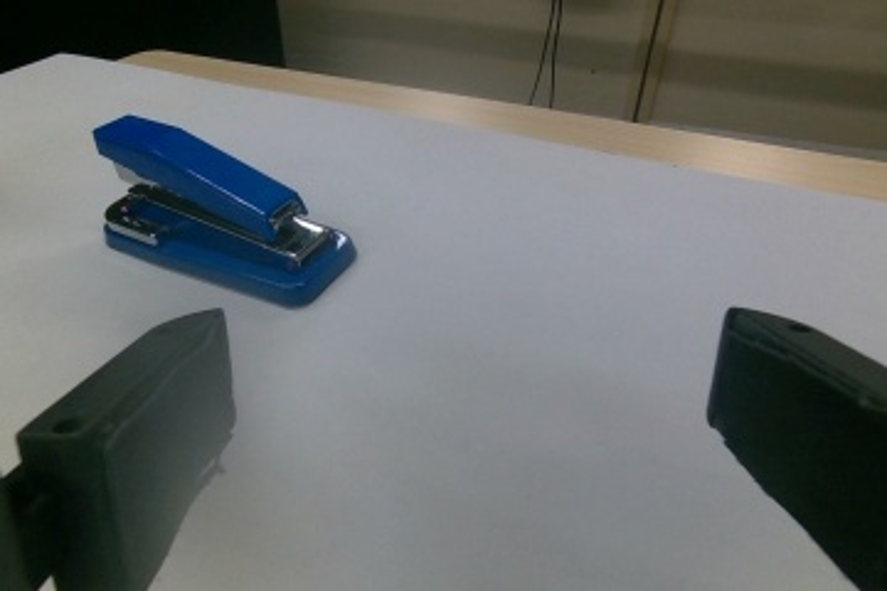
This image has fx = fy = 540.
How wide does the hand have to open to take the blue stapler seen at <208, 217>?
A. 5.6 cm
B. 4.0 cm
C. 2.8 cm
D. 7.9 cm
A
How far is the blue stapler seen at <208, 217> from me, looking through this camera?
A. 46.4 cm
B. 25.0 cm
C. 13.5 cm
D. 86.1 cm
B
